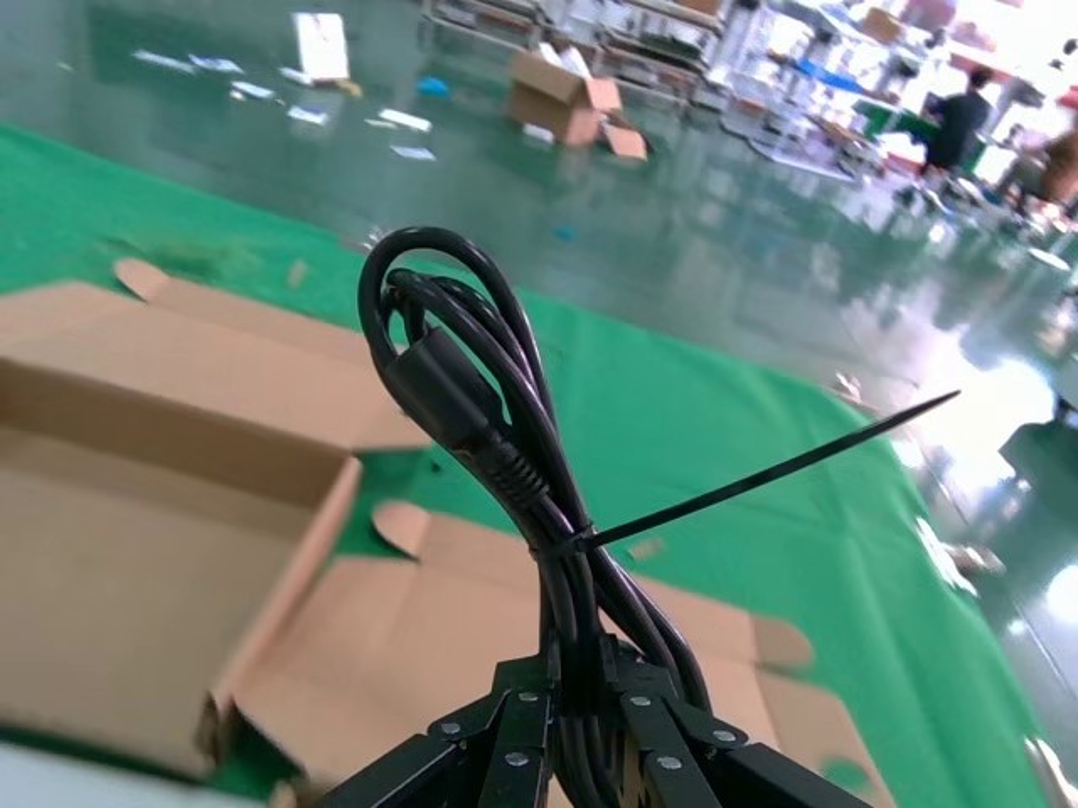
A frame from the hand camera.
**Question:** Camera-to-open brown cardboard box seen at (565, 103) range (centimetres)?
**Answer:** around 389.9 centimeters

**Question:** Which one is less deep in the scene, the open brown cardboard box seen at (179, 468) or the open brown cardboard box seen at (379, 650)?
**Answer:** the open brown cardboard box seen at (379, 650)

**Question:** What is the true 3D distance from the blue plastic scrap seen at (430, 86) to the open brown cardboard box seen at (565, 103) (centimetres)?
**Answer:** around 110.5 centimeters

